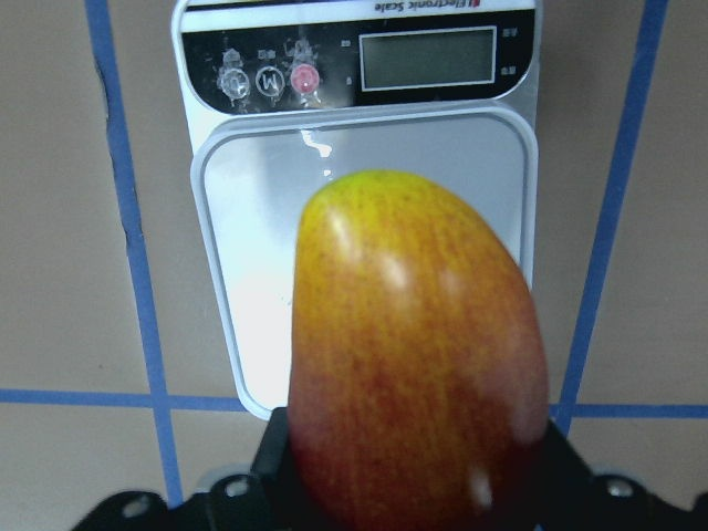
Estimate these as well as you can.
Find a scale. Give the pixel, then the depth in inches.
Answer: (250, 210), 8.5in
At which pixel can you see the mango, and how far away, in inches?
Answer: (416, 365), 4.2in
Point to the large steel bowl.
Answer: I can't find the large steel bowl in this picture.
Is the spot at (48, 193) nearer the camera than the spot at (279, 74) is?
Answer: no
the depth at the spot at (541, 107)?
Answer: ~9.1in
